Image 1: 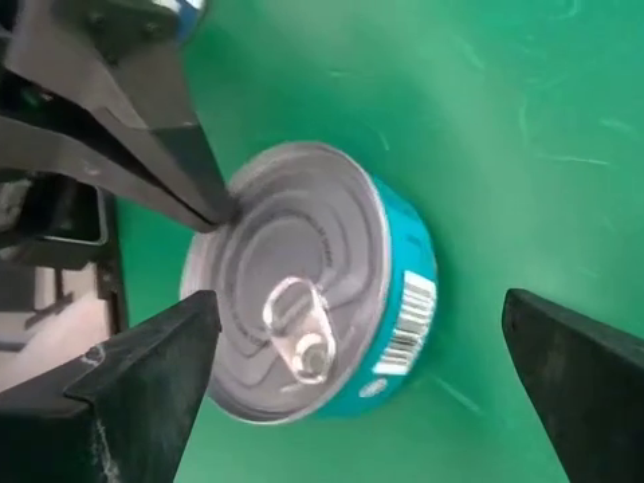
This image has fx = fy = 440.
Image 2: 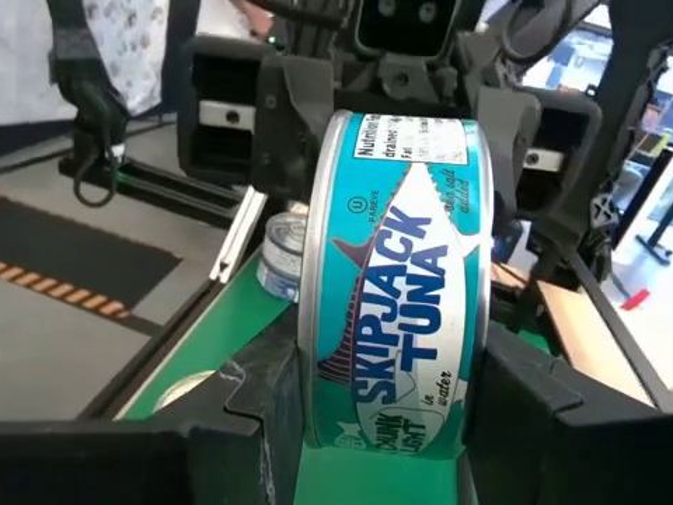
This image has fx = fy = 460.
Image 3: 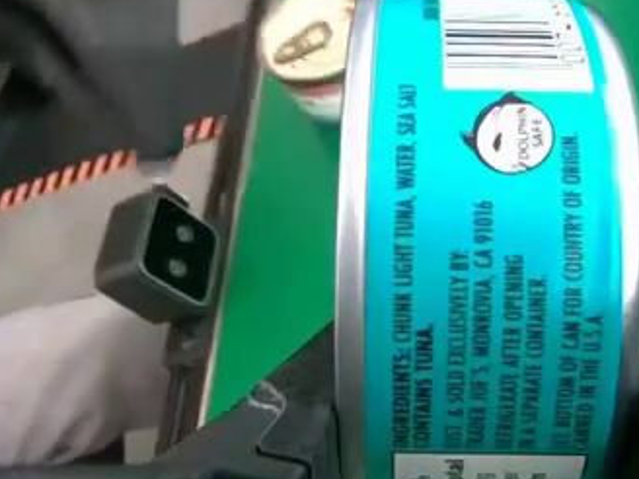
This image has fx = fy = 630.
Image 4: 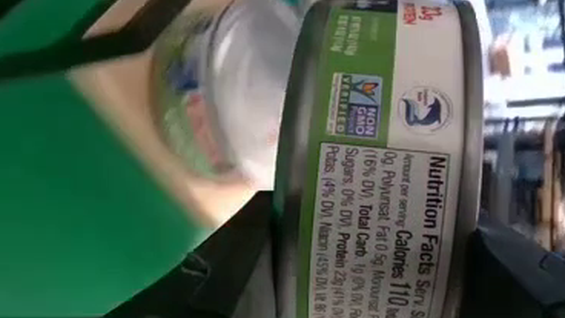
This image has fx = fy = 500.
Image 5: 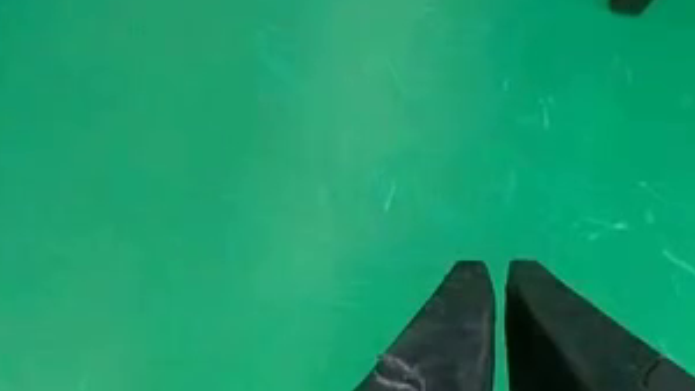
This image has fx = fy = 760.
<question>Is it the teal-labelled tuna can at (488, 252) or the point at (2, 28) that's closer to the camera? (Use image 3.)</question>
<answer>The teal-labelled tuna can at (488, 252).</answer>
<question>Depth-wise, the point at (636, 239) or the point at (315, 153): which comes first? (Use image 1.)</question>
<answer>The closer one is the point at (636, 239).</answer>
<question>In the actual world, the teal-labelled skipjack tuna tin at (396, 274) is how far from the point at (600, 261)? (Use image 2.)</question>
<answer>50 centimetres</answer>
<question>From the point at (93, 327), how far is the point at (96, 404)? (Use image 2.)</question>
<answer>Straight line: 140 centimetres.</answer>
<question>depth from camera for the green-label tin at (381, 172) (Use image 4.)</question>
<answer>Roughly 8 centimetres from the viewpoint.</answer>
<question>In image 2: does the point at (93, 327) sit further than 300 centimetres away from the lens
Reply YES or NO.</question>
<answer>NO</answer>
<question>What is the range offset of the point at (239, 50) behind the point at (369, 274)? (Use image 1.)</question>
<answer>11 centimetres.</answer>
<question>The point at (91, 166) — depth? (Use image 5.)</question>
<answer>It's roughly 26 centimetres from the lens.</answer>
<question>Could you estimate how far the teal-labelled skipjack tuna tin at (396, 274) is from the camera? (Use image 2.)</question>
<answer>The depth is 8 centimetres.</answer>
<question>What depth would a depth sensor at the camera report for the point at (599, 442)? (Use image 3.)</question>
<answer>I'd estimate 7 centimetres.</answer>
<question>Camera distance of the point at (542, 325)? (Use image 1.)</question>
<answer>Looks like 9 centimetres.</answer>
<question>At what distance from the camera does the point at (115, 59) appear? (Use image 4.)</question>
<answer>Its depth is about 17 centimetres.</answer>
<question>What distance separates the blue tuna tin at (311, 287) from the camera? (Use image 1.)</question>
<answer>It's 13 centimetres away.</answer>
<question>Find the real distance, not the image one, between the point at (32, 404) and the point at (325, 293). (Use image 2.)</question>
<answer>Somewhere around 148 centimetres.</answer>
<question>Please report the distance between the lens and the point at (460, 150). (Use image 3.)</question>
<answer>About 7 centimetres from the camera.</answer>
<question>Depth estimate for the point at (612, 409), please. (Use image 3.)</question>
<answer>It's about 7 centimetres away.</answer>
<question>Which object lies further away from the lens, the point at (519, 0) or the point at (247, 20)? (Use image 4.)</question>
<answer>The point at (519, 0) is more distant.</answer>
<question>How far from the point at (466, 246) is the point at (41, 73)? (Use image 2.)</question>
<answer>Approximately 283 centimetres.</answer>
